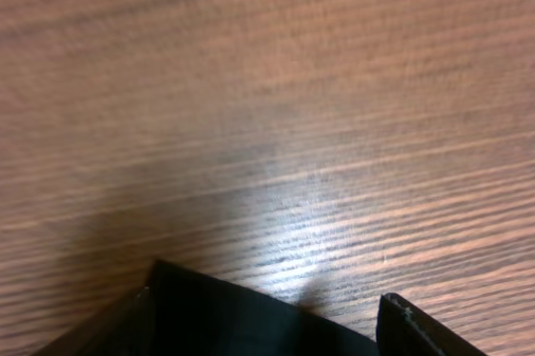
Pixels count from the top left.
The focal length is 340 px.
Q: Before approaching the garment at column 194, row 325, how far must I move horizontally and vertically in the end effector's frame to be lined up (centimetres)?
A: 2.7 cm to the left; 3.0 cm down
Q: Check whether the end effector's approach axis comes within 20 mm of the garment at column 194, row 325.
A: no
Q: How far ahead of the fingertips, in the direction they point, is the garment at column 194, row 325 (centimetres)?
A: 1.9 cm
